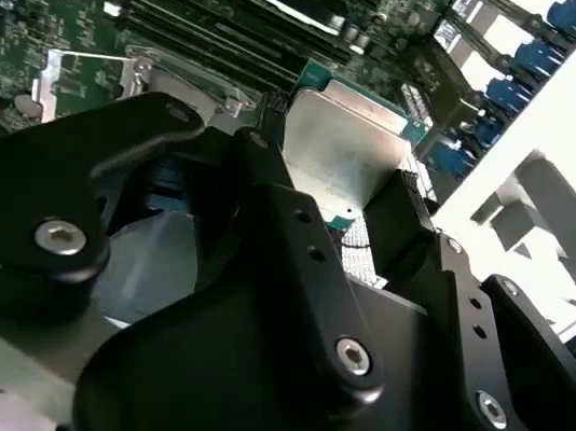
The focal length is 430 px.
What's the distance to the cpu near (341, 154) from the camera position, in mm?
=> 152 millimetres
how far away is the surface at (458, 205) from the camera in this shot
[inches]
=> 8.3 inches
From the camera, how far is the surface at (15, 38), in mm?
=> 330 millimetres
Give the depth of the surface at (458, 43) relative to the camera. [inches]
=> 12.1 inches
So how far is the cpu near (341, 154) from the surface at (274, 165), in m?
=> 0.050 metres
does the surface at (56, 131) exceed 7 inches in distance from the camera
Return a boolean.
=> False
